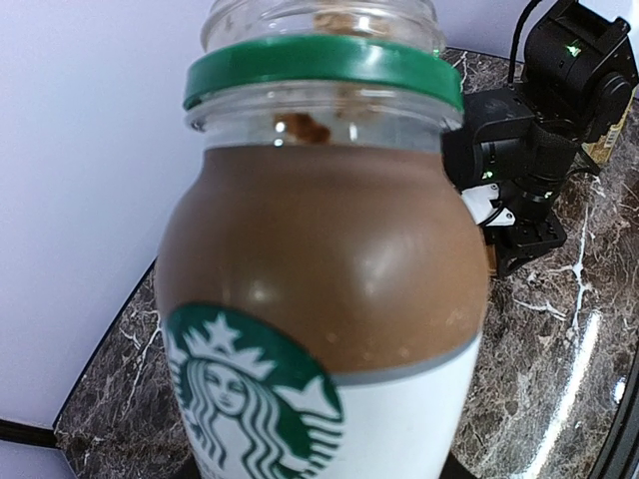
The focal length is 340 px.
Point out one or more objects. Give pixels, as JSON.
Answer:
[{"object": "green ring", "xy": [319, 70]}]

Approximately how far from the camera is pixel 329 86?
1.77 inches

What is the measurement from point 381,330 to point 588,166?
1.772ft

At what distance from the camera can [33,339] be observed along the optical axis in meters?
0.43

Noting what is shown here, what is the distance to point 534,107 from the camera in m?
0.20

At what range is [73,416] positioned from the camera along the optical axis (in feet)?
1.51

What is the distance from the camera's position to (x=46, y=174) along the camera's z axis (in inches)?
15.21

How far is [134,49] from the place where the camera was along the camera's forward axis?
41.9cm

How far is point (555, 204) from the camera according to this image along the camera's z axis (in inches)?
15.12

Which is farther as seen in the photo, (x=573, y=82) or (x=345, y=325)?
(x=573, y=82)

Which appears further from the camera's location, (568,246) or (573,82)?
(568,246)

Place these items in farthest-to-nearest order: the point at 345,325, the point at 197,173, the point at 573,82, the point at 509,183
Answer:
the point at 197,173 → the point at 509,183 → the point at 573,82 → the point at 345,325

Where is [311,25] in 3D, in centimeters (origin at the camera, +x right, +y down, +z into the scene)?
(0.0, -3.4, 4.7)

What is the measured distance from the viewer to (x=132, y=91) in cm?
44.8

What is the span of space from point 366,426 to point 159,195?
1.937ft

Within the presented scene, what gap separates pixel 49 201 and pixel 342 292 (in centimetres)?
53.5

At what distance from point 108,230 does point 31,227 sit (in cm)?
13.6

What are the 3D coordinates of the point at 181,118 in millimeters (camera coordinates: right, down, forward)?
(-223, -210, 535)
